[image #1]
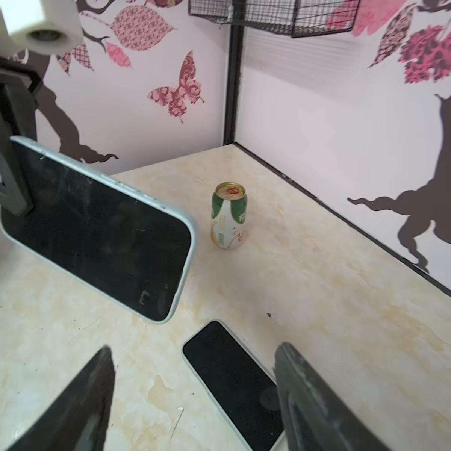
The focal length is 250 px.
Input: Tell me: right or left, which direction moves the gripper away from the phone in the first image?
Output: right
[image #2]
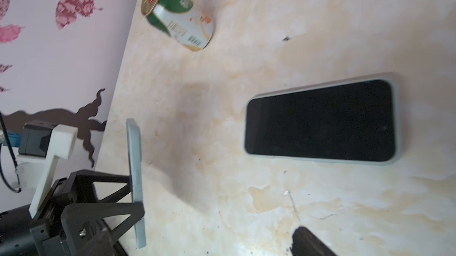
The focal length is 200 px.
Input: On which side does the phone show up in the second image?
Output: right
